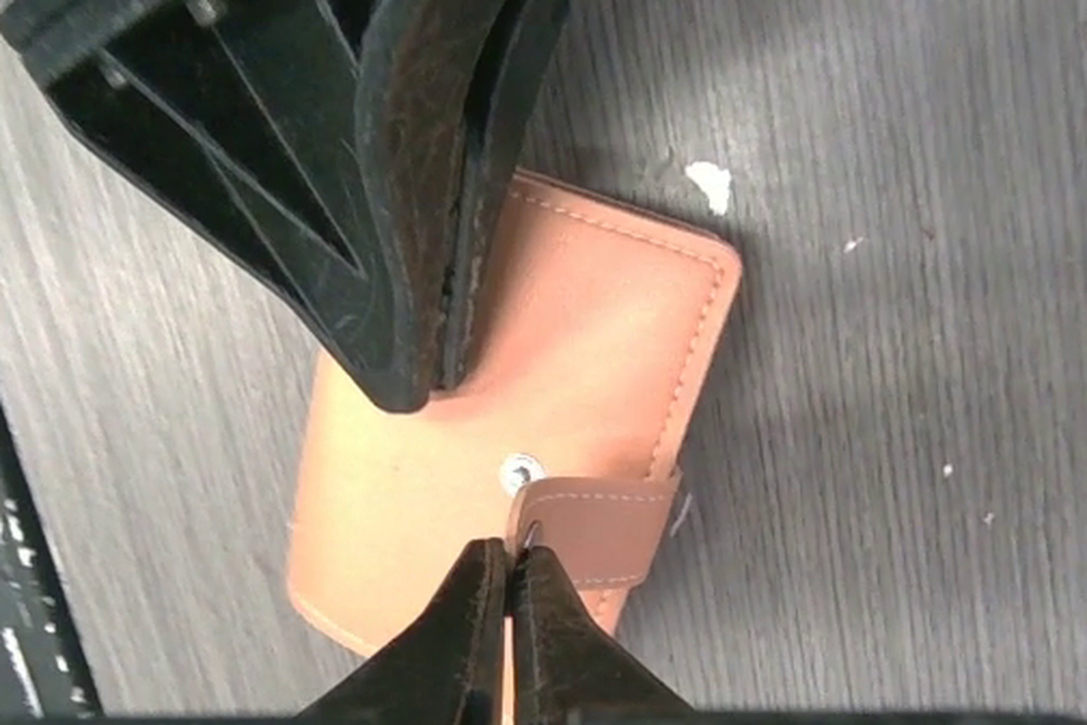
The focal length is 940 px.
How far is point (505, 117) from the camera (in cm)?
12.8
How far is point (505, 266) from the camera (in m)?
0.17
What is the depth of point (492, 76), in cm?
12.0
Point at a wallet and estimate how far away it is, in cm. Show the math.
Location: (462, 473)
Endpoints: (316, 377), (677, 480)
Apparent size = √((677 − 316)² + (480 − 377)²) = 375 px
Actual size ≈ 7.7 cm
Depth = focal length × actual size ÷ apparent size = 940 × 7.7 ÷ 375 = 19.3 cm
